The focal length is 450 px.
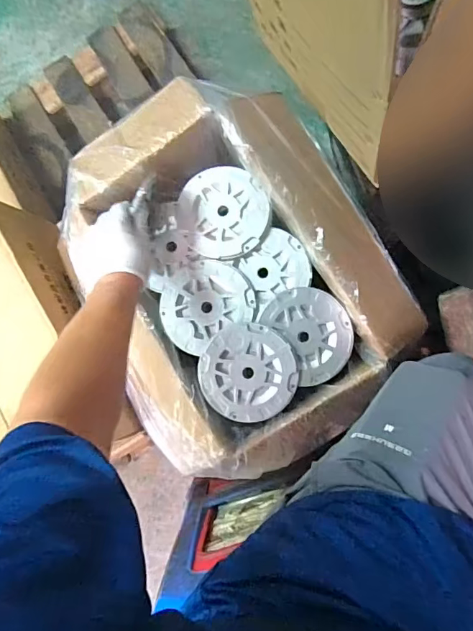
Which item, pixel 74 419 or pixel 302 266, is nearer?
pixel 74 419

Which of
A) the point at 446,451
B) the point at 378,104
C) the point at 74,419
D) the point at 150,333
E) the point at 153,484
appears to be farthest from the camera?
the point at 153,484

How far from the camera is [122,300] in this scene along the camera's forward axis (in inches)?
19.11

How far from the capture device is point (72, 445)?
0.321 metres

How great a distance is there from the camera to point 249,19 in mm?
1174

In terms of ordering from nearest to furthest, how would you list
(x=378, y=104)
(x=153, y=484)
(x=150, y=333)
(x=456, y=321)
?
(x=150, y=333)
(x=456, y=321)
(x=378, y=104)
(x=153, y=484)

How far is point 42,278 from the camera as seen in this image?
2.374 feet

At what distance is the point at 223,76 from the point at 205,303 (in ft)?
2.817

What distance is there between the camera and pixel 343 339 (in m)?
0.643

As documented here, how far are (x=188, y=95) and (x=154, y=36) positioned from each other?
0.616 meters

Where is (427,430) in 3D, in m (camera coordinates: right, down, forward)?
(0.194, 0.118, 0.462)

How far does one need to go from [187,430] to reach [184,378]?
0.074 metres

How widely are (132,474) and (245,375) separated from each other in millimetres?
671

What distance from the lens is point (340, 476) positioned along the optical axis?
0.443 m

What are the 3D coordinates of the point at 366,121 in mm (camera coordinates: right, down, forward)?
(318, -474, 1107)

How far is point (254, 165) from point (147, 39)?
0.746 metres

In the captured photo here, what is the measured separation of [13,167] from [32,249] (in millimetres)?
439

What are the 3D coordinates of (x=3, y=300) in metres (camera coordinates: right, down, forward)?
(-0.353, -0.023, 0.688)

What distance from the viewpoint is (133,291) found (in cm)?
51.4

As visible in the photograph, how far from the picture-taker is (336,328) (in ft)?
2.114

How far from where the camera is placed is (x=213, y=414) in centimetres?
64.4

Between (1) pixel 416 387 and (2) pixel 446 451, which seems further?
(1) pixel 416 387

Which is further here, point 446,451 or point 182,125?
point 182,125
